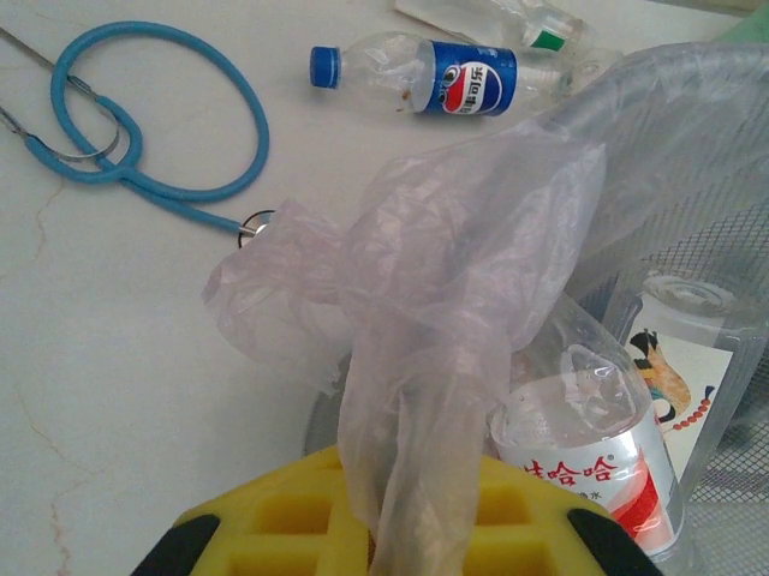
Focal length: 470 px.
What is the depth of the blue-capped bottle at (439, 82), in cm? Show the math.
Actual span ≈ 5.5 cm
Edges: (438, 112), (442, 42)
Span in the image = √((442 − 438)² + (112 − 42)²) = 70 px
Depth = focal length × actual span ÷ span in the image = 470 × 5.5 ÷ 70 = 36.9 cm
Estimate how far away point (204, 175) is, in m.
0.356
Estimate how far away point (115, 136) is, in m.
0.337
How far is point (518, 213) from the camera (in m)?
0.099
